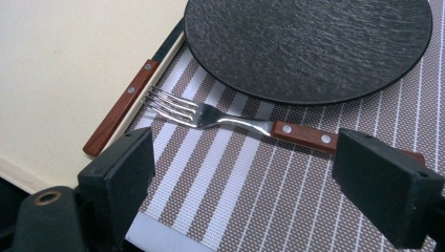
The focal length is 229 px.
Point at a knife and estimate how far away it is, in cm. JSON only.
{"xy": [128, 99], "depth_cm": 19.3}
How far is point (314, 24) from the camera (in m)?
0.21
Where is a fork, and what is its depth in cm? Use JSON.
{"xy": [238, 120], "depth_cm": 18.2}
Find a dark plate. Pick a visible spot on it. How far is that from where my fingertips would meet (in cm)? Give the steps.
Where the fingertips would meet: at (240, 139), depth ≈ 11.2 cm
Dark plate: at (309, 42), depth ≈ 20.0 cm
Ahead = object depth - fingertip depth = 20.0 - 11.2 = 8.8 cm
Right of the fingertips ≈ 6.8 cm
Down from the fingertips ≈ -8.0 cm
Distance = √(ahead² + right² + down²) = √(8.8² + 6.8² + (-8.0)²) = 13.7 cm
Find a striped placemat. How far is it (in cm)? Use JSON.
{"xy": [273, 200], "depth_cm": 15.6}
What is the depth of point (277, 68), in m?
0.19
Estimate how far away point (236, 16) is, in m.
0.22
